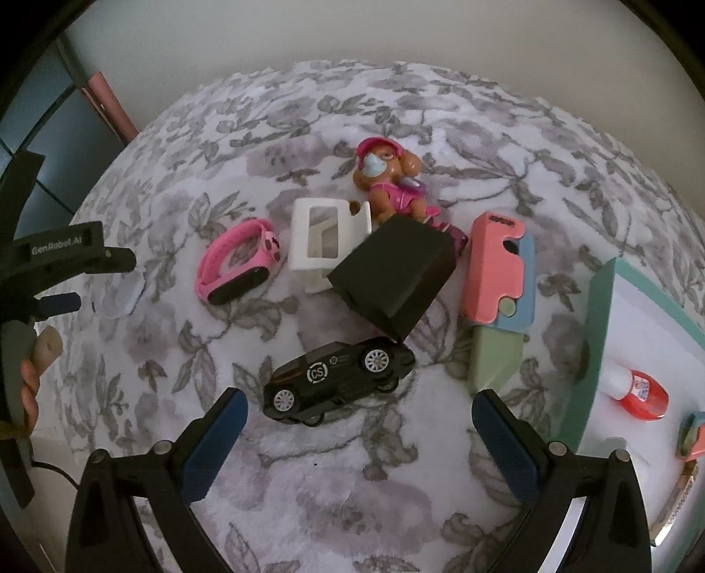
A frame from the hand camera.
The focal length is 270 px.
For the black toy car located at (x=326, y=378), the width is 2.9 centimeters.
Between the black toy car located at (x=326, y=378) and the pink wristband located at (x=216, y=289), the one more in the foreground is the black toy car.
